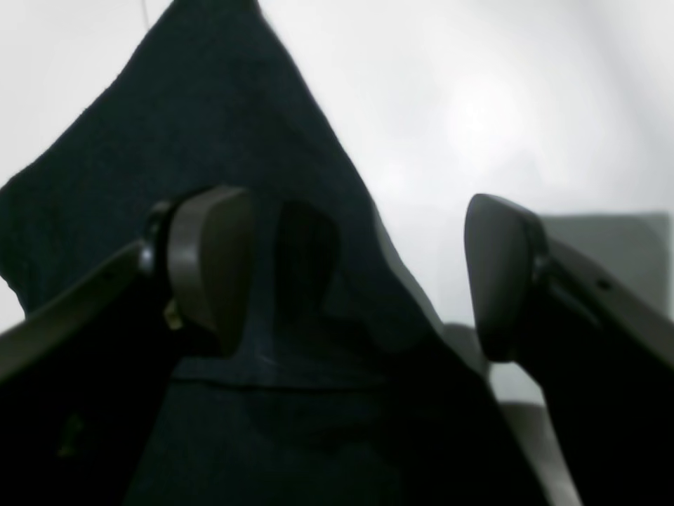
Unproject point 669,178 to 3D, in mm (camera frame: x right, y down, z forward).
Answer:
(85, -19, 94)

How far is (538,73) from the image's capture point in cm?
10.5

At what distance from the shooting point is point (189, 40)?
0.149 m

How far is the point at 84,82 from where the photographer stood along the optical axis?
17.6 centimetres

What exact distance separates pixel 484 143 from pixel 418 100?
0.081 ft

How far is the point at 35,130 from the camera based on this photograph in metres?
0.193

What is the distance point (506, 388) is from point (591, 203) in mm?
57

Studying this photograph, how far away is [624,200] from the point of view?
0.324 feet

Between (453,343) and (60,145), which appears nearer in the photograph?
(453,343)

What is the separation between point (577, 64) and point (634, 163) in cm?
3.1

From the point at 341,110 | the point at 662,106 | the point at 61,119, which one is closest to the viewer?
the point at 662,106

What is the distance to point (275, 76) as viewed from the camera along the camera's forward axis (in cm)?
13.6

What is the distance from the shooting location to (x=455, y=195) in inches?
4.61

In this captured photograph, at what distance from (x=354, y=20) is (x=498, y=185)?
2.82 inches

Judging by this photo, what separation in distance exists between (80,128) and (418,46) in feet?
0.456

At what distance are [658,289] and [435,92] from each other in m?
0.083

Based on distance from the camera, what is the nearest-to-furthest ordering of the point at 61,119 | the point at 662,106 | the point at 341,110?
1. the point at 662,106
2. the point at 341,110
3. the point at 61,119

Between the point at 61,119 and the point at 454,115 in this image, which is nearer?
the point at 454,115

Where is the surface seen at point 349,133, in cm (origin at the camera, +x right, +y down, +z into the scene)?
(0.5, -4.0, 13.0)

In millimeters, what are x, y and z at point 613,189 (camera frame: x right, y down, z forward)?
(75, -17, 100)

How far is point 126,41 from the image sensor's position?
0.162 metres

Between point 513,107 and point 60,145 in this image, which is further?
point 60,145

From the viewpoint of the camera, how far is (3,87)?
0.199m
